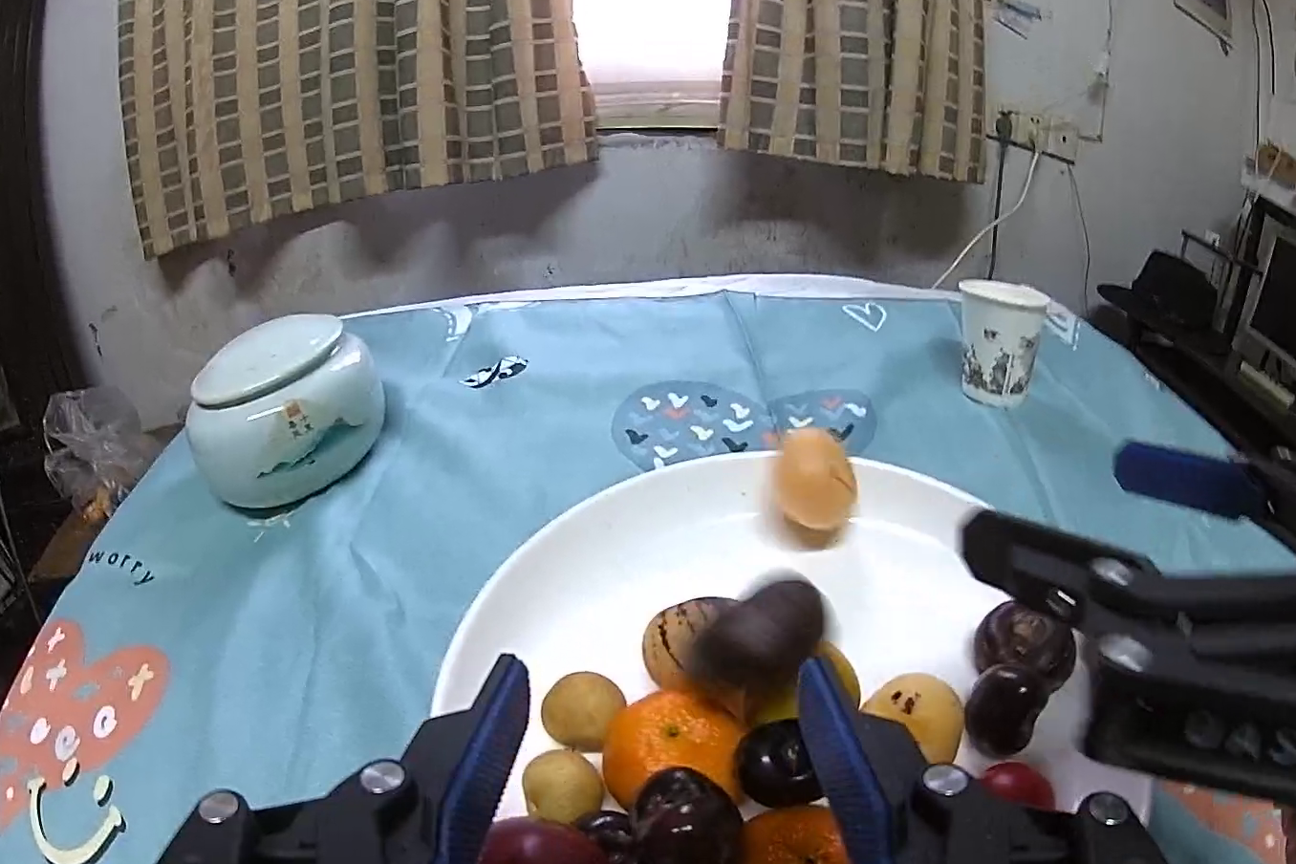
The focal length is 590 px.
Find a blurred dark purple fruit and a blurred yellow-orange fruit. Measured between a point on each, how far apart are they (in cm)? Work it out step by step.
Blurred dark purple fruit: at (763, 639), depth ≈ 15.8 cm
Blurred yellow-orange fruit: at (817, 489), depth ≈ 24.6 cm
Difference in the image plane ≈ 6.0 cm
Depth difference = 24.6 - 15.8 = 8.8 cm
Distance = √(difference in the image plane² + depth difference²) = √(6.0² + 8.8²) = 10.7 cm
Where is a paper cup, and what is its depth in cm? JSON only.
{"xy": [1002, 343], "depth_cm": 35.2}
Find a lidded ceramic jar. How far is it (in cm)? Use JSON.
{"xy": [285, 420], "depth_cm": 26.9}
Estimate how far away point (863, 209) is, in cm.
91.5
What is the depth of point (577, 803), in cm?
15.6
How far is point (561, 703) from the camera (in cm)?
18.4
